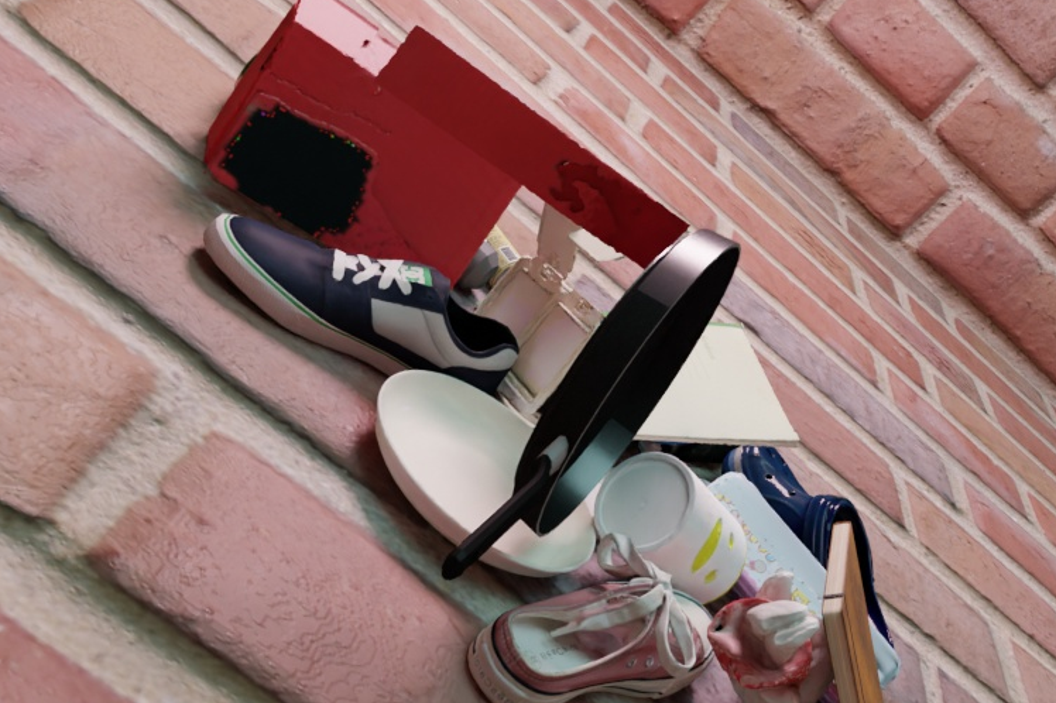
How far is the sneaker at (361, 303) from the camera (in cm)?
92.2
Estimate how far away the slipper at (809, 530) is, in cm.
118.8
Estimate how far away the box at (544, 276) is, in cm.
99.1
